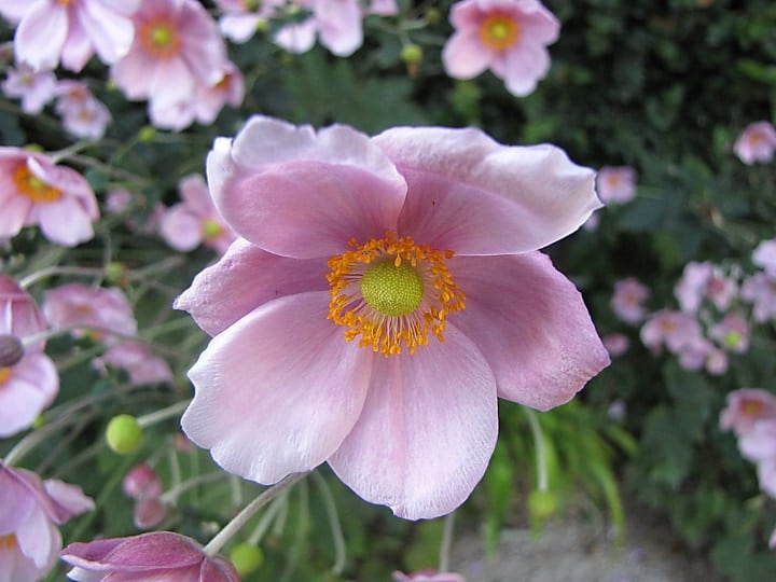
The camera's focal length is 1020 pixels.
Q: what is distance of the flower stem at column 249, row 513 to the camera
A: Approx. 151 millimeters
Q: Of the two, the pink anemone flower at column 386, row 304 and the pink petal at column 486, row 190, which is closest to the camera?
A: The pink petal
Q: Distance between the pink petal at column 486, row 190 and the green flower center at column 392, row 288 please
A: Approx. 29 millimeters
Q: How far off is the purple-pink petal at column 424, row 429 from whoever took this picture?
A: Approx. 157 millimeters
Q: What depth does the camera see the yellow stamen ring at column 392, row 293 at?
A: Approx. 160 millimeters
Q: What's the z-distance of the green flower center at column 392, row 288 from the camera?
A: Approx. 160 millimeters
